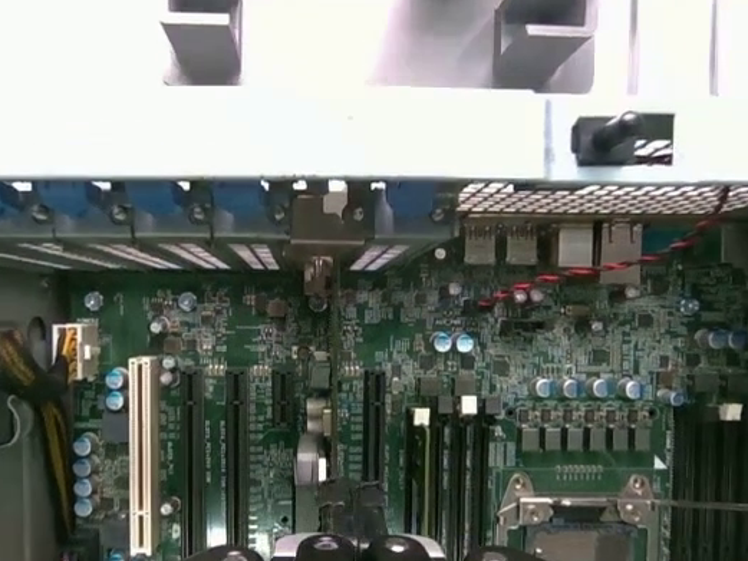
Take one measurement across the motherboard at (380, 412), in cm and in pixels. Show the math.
Real span ≈ 29.8 cm
Opposite edges: (75, 403), (728, 424)
Span in pixels = √((728 − 75)² + (424 − 403)²) = 653 px
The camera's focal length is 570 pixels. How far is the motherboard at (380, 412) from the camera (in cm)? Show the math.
Distance from the camera = focal length × real span / span in pixels = 570 × 29.8 / 653 = 26.0 cm
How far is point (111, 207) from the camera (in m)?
0.143
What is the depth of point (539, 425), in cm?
25.7
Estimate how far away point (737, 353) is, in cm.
25.8
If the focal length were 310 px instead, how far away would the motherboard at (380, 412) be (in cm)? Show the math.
Distance from the camera = focal length × real span / span in pixels = 310 × 29.8 / 653 = 14.1 cm
